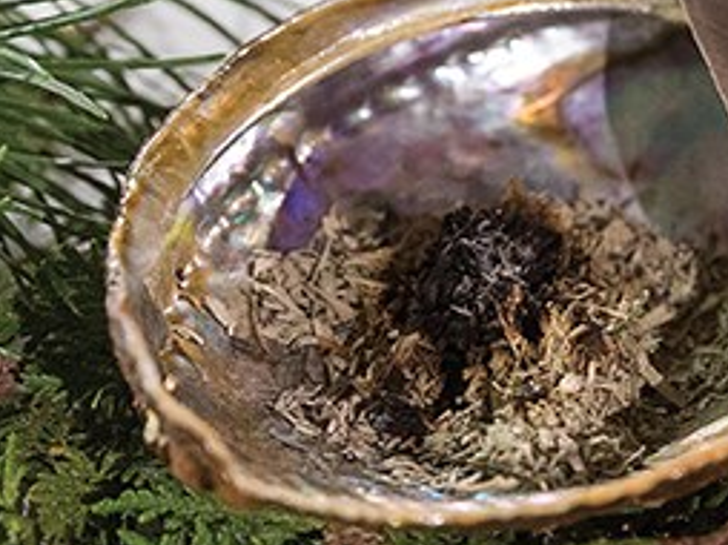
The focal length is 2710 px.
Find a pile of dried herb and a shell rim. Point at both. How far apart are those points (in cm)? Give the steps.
Pile of dried herb: at (503, 337), depth ≈ 42.6 cm
Shell rim: at (437, 512), depth ≈ 38.7 cm
Gap across the image ≈ 2.5 cm
Depth gap = 42.6 − 38.7 = 3.9 cm
Total distance = √(gap across the image² + depth gap²) = √(2.5² + 3.9²) = 4.6 cm
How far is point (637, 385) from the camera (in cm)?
42.5
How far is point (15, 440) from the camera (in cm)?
42.7
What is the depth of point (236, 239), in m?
0.437
